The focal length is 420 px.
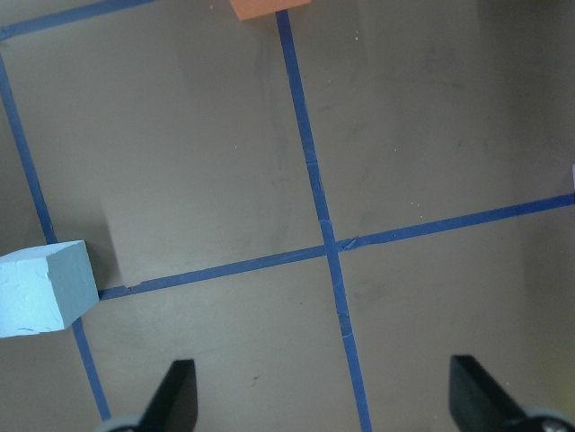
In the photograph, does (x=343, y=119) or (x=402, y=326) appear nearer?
(x=343, y=119)

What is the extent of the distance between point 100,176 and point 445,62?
30.9 cm

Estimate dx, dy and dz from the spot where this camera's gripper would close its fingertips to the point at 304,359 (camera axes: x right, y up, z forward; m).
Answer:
(0.002, -0.077, 0.233)

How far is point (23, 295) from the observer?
32.5cm

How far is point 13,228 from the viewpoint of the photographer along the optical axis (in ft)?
1.24

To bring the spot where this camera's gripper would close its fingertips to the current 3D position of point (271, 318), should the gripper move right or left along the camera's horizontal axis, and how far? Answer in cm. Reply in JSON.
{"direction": "left", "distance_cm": 2.8}

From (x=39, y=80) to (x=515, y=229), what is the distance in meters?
0.43

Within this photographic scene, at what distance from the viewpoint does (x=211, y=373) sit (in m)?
0.40

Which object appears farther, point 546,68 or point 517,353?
point 517,353

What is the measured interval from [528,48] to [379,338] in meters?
0.28

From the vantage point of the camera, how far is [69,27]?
346mm

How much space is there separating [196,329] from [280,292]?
8.7cm

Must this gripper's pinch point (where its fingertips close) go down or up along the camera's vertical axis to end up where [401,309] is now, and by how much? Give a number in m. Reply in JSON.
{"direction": "down", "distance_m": 0.027}

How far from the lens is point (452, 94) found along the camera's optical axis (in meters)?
0.35

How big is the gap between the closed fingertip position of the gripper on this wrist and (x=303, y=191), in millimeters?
220

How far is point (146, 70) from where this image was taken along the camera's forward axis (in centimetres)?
35.1

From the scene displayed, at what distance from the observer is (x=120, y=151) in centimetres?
36.3

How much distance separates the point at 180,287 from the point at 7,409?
0.22 m

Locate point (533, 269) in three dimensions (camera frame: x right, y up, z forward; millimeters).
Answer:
(217, -48, 372)

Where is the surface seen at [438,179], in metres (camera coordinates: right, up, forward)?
(0.129, 0.031, 0.360)

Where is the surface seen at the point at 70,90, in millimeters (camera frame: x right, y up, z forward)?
(-186, 107, 355)

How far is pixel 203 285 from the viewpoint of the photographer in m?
0.38

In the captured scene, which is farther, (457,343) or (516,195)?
(457,343)

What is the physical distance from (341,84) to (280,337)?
232 millimetres

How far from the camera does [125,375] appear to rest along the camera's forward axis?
401mm
